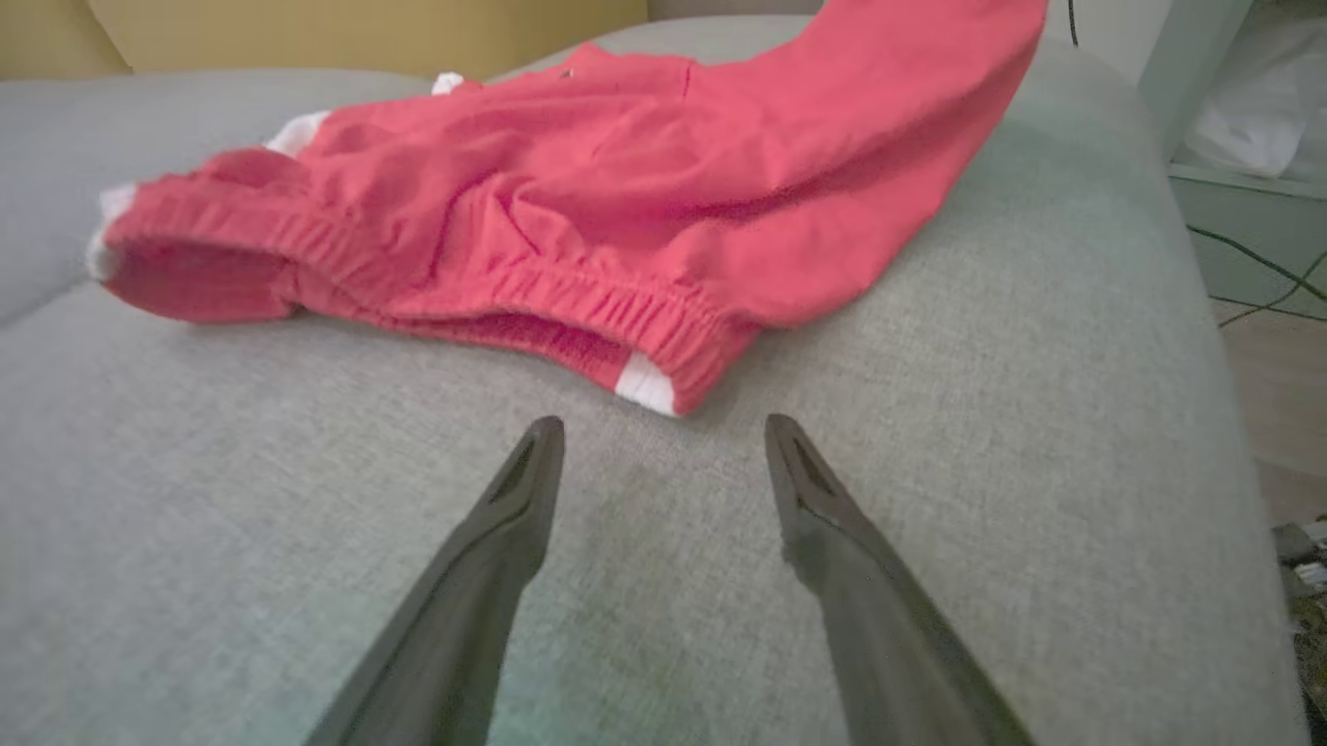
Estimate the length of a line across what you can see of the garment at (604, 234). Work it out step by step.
Physical size ≈ 27.6 cm
Edge pixels: (157, 315), (963, 170)
Size in pixels = √((963 - 157)² + (315 - 170)²) = 819 px
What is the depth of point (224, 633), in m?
0.097
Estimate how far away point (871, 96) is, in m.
0.180
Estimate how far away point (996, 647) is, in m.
0.096
